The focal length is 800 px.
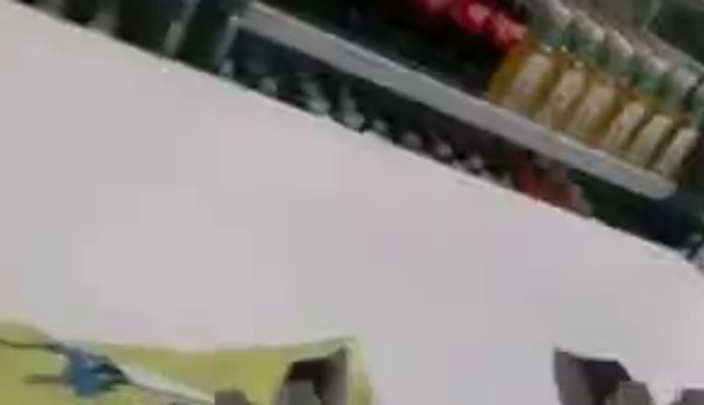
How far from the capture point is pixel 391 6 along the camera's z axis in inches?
46.16

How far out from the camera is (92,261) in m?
0.359

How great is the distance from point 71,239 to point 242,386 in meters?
0.104

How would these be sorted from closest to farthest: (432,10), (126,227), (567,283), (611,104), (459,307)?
(126,227)
(459,307)
(567,283)
(432,10)
(611,104)

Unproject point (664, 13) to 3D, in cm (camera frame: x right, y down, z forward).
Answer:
(67.8, -41.0, 166.7)

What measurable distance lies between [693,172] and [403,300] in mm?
1157

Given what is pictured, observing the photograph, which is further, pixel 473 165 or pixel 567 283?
pixel 473 165

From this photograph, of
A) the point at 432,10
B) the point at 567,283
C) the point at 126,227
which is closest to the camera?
the point at 126,227

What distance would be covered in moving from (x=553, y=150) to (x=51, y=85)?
40.14 inches

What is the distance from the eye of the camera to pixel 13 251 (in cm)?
33.8

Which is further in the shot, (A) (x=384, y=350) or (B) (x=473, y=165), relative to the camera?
(B) (x=473, y=165)

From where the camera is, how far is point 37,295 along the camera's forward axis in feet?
1.061

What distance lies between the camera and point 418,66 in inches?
48.04

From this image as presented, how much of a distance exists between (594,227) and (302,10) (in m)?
0.557

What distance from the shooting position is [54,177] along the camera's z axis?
397 millimetres

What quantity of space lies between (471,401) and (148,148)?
0.231 meters

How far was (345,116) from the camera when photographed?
1.305 m

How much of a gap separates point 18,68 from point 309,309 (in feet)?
0.729

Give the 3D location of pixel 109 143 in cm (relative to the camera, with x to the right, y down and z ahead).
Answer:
(-13.3, -3.3, 45.0)

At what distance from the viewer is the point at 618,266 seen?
72.8cm

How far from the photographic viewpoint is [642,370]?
1.830ft

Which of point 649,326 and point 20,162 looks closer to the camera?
point 20,162

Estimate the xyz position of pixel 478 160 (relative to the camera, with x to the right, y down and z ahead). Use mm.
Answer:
(236, -78, 1458)
